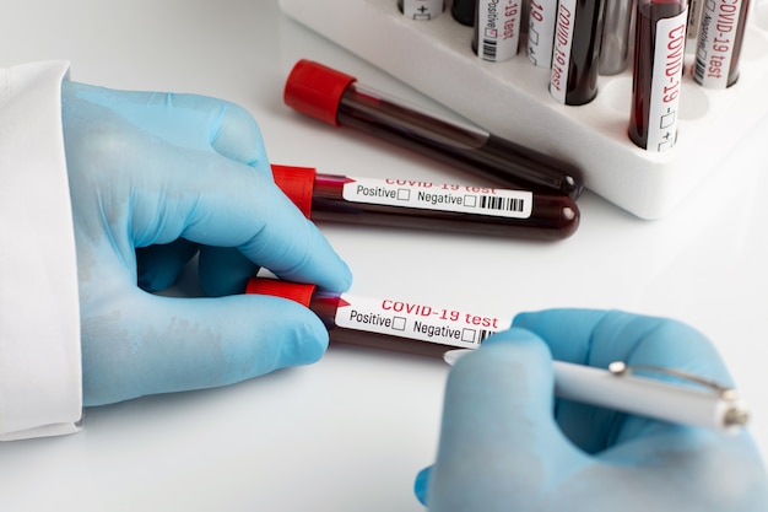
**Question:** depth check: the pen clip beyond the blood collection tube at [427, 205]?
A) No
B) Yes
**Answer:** A

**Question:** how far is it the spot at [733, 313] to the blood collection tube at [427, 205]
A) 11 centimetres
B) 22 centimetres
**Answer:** A

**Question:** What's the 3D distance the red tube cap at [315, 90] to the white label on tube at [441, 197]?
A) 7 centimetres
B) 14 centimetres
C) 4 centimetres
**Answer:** A

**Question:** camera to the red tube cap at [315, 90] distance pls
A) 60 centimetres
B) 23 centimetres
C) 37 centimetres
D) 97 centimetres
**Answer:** A

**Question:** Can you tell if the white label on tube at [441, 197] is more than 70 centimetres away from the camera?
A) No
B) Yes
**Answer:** A

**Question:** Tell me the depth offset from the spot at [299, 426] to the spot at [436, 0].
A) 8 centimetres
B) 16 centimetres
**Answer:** A

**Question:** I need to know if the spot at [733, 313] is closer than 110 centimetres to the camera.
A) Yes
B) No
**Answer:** A

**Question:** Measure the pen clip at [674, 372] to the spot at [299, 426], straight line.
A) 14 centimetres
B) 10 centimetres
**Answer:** A

